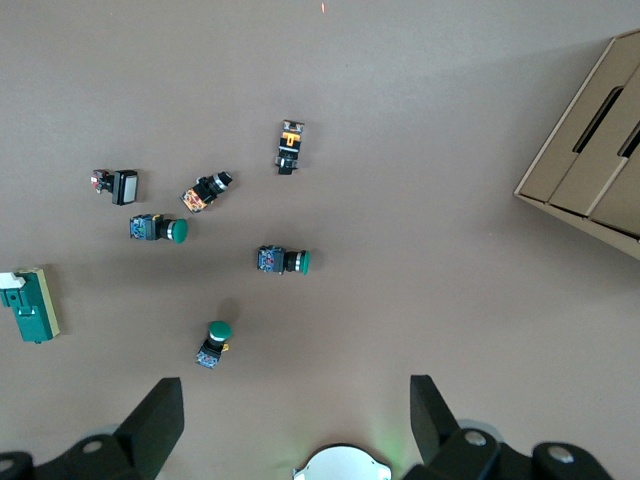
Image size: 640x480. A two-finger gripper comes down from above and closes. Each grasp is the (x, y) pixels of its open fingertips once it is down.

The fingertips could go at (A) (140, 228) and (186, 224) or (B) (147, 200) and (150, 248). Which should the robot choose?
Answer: B

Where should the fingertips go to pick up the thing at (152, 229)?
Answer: [[161, 208], [161, 242]]

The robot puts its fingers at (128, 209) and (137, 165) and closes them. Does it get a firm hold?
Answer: Yes

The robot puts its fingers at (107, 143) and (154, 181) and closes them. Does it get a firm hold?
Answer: No

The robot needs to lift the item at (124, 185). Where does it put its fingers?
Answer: [[92, 168], [139, 203]]

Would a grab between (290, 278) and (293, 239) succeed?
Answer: Yes

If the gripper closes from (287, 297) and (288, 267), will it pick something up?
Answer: No

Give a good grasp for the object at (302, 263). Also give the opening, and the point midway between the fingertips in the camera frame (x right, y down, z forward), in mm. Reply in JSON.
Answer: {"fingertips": [[255, 259], [310, 248]], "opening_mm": 90, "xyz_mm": [-63, 20, 616]}

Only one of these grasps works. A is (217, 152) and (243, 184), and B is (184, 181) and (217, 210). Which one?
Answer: B

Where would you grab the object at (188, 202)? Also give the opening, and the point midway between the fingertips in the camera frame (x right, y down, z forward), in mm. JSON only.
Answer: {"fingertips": [[195, 173], [221, 202]], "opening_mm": 59, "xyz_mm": [-173, -81, 587]}

